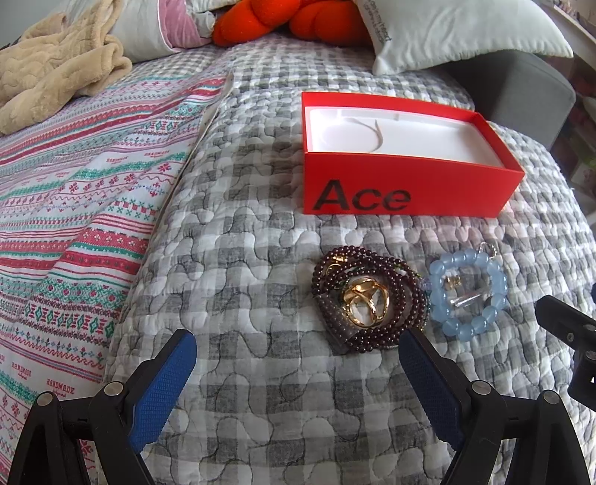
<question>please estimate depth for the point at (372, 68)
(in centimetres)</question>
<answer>40.2 centimetres.</answer>
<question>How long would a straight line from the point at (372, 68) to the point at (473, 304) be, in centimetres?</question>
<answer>43.5 centimetres.</answer>
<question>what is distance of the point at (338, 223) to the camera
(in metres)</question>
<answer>0.204 metres.</answer>
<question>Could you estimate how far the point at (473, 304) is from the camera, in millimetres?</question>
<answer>166 millimetres.</answer>
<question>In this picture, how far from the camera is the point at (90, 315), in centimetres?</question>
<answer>20.7 centimetres.</answer>
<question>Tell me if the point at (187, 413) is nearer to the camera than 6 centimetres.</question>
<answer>Nope.</answer>
